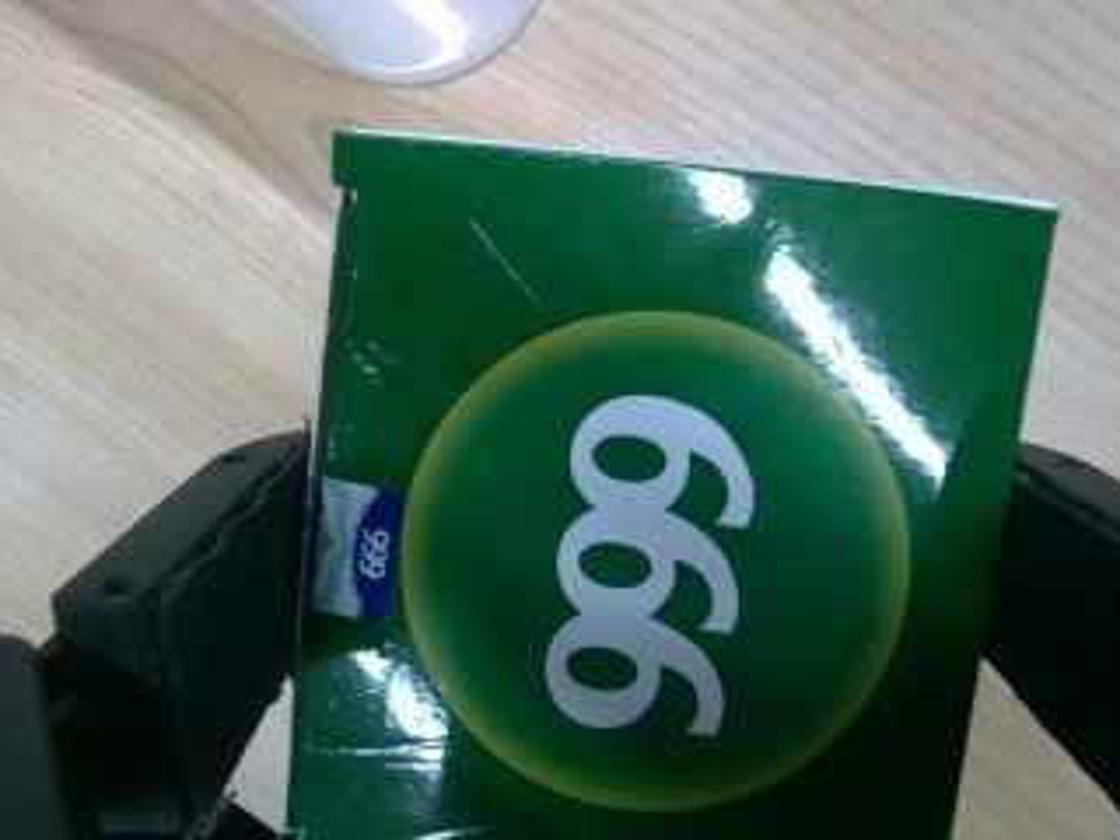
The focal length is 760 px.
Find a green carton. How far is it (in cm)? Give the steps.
Location: (701, 278)
Edge pixels: (309, 483), (1000, 539)
Span in pixels = √((1000 - 309)² + (539 - 483)²) = 693 px
Physical span ≈ 6.8 cm
Depth = focal length × physical span / span in pixels = 760 × 6.8 / 693 = 7.5 cm
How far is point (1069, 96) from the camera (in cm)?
14.6
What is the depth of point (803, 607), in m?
0.073
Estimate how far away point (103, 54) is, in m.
0.159
